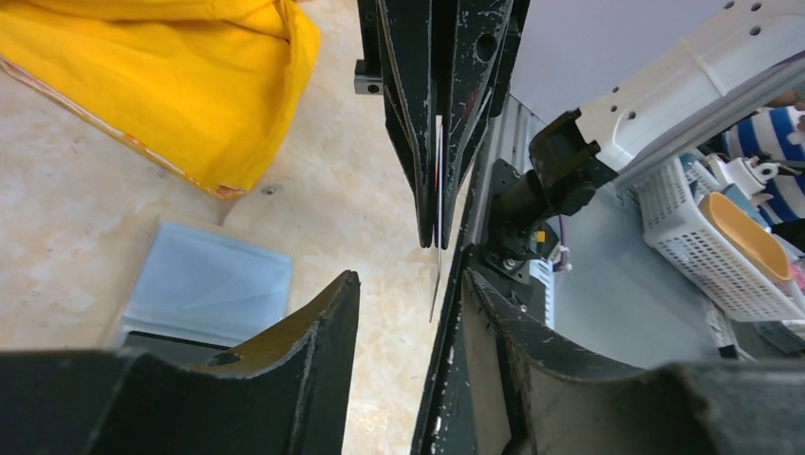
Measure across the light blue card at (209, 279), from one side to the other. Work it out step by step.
True span ≈ 7.6 cm
Edge pixels: (200, 340), (216, 233)
Span in the image = sqrt((216 - 200)^2 + (340 - 233)^2) = 108 px
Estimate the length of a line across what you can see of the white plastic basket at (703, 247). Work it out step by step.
True span ≈ 33.0 cm
Edge pixels: (652, 173), (765, 321)
Span in the image = sqrt((765 - 652)^2 + (321 - 173)^2) = 186 px
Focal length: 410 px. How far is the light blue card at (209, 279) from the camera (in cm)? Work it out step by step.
Depth = focal length * true span / span in the image = 410 * 7.6 / 108 = 28.9 cm
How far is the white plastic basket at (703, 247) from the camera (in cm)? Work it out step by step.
Depth = focal length * true span / span in the image = 410 * 33.0 / 186 = 72.7 cm
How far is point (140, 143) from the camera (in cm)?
30.5
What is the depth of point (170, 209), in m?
0.30
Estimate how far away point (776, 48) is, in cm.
32.0
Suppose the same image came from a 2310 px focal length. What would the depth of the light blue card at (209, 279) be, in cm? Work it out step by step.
Depth = focal length * true span / span in the image = 2310 * 7.6 / 108 = 162.6 cm
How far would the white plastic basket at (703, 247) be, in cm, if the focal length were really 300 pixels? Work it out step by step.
Depth = focal length * true span / span in the image = 300 * 33.0 / 186 = 53.2 cm
